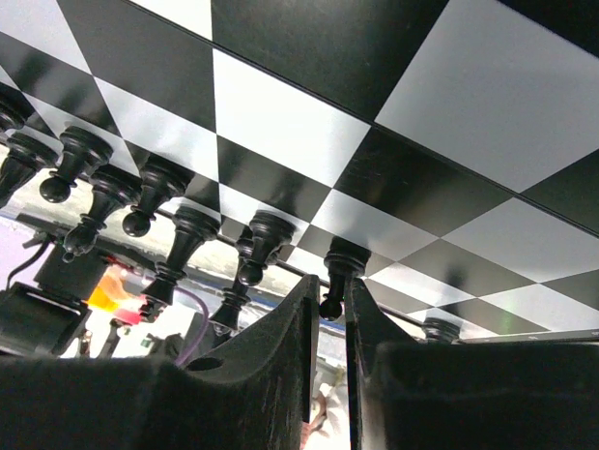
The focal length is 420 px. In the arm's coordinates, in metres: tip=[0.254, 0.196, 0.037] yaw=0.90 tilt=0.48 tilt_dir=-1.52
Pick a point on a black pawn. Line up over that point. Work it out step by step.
Black pawn: at (87, 150)
Where the gripper would land: (342, 261)
Gap right in the picture ≈ -0.086 m
Gap up in the picture ≈ 0.031 m
Picture right, in the arm's axes = (cos(yaw), sin(yaw)) = (cos(0.90), sin(0.90)) = (0.622, 0.783)
Picture up, in the arm's axes = (-sin(yaw), cos(yaw)) = (-0.783, 0.622)
Move = gap right × picture right + gap up × picture up = -0.086 × (0.622, 0.783) + 0.031 × (-0.783, 0.622) = (-0.078, -0.048) m
Goal = tip + move = (0.254, 0.196) + (-0.078, -0.048) = (0.176, 0.148) m
Length of the move = √((-0.078)² + (-0.048)²) = 0.092 m
Lined up before the move (within 0.02 m)? 0.092 ≥ 0.02, so no
